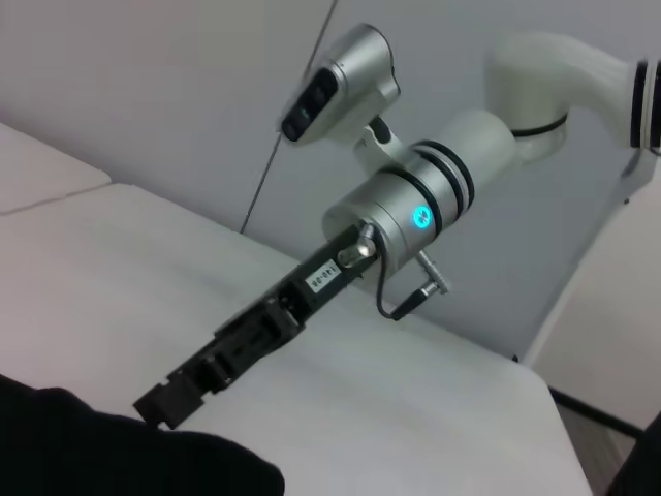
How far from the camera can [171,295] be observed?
54.9 cm

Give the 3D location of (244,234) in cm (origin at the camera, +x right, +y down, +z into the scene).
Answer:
(-9.7, -2.1, 76.9)

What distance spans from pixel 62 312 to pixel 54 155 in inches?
13.57

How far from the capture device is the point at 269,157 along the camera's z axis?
73.9 centimetres

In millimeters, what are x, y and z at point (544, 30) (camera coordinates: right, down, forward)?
(226, -226, 650)

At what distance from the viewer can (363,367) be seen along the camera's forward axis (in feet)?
1.871

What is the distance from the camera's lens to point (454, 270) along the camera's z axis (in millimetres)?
732

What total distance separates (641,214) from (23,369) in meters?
1.897

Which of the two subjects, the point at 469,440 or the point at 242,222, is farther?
the point at 242,222

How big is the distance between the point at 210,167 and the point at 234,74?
11.3cm

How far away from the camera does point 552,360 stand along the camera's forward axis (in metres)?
2.082

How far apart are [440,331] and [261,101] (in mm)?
336

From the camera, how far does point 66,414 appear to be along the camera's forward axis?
34.8 centimetres

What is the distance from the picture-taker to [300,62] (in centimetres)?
70.3

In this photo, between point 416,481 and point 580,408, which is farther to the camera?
point 580,408

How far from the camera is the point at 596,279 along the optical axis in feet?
6.479

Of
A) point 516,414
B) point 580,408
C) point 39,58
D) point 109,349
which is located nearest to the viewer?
point 109,349

